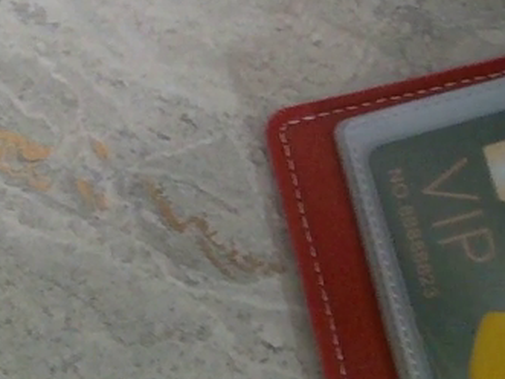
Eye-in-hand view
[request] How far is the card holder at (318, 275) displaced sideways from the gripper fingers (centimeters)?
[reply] 2.9 cm to the right to line up with the card holder at (318, 275).
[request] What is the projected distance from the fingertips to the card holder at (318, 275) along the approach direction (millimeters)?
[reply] 26 mm in the pointing direction.
